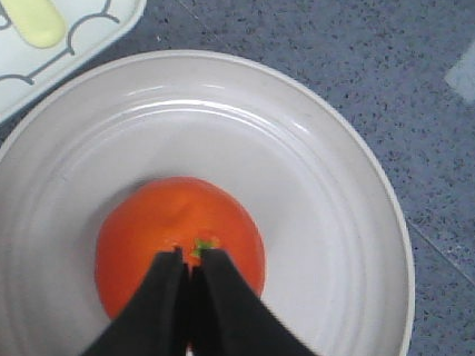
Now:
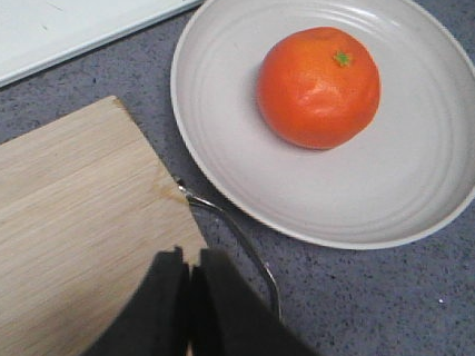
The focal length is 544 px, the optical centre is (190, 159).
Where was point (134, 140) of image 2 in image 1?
out of view
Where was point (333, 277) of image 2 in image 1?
out of view
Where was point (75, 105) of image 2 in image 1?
out of view
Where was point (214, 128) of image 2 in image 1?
[47, 327]
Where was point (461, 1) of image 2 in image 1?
[360, 40]
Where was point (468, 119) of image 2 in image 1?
[382, 242]
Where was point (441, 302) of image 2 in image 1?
out of view
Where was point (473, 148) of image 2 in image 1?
[390, 287]
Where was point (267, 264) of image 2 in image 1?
out of view
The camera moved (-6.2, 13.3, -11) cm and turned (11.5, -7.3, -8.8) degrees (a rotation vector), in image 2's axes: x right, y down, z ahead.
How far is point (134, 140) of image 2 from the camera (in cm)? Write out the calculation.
Match in image 1: out of view, so can't triangulate
Depth by eye ≈ 31.5 cm
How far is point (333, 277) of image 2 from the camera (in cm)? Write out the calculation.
Match in image 1: out of view, so can't triangulate
Depth by eye ≈ 31.2 cm
